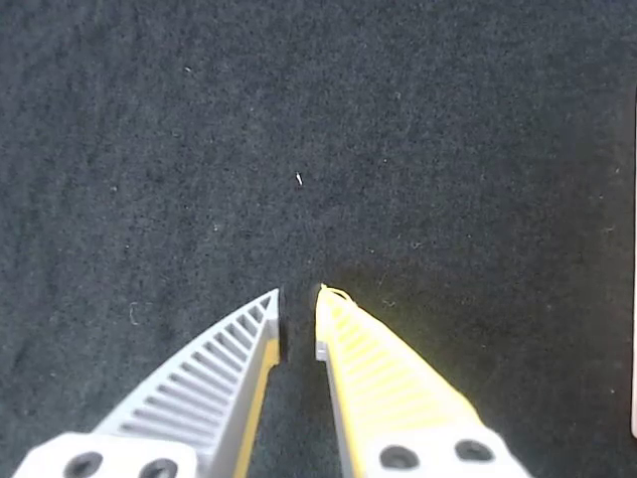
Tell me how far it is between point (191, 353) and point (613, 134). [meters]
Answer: 0.157 m.
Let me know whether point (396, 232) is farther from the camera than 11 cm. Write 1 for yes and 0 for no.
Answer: 1
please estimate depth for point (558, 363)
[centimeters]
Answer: 15.4 cm.
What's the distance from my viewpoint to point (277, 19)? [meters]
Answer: 0.165 m.
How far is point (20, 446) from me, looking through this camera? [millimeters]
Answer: 147 mm.
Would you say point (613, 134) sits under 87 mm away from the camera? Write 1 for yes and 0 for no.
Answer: 0
